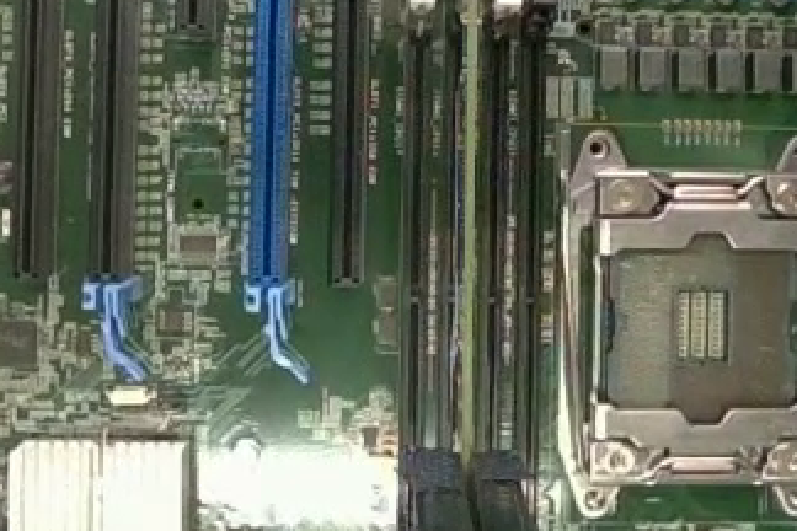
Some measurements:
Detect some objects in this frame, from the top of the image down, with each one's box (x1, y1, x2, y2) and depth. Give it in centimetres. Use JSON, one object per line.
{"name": "black PCIe slot", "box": [428, 2, 465, 447], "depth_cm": 26.0}
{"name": "black PCIe slot", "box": [512, 10, 549, 484], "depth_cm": 26.0}
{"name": "black PCIe slot", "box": [398, 27, 433, 450], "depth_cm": 26.0}
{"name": "black PCIe slot", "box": [475, 27, 514, 450], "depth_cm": 26.1}

